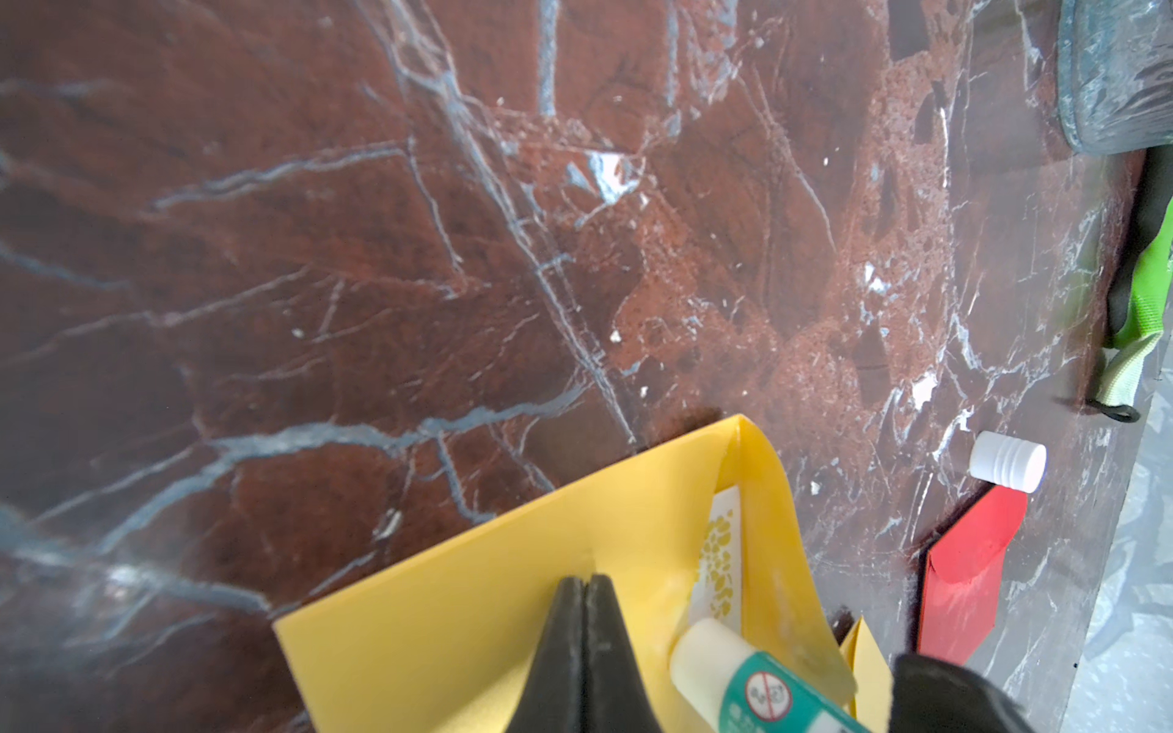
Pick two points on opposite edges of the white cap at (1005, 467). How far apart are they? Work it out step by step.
Real size ~ 2.3 cm
Edges: (1001, 485), (1014, 438)
Size in pixels = sqrt((1014 - 1001)**2 + (485 - 438)**2) = 49 px
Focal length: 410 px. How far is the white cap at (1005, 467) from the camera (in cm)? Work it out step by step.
Depth = focal length * real size / size in pixels = 410 * 2.3 / 49 = 19.2 cm
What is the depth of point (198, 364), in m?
0.060
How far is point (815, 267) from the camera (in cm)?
12.8
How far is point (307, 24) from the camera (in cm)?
6.1
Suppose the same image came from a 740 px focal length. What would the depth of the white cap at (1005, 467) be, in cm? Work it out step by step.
Depth = focal length * real size / size in pixels = 740 * 2.3 / 49 = 34.7 cm
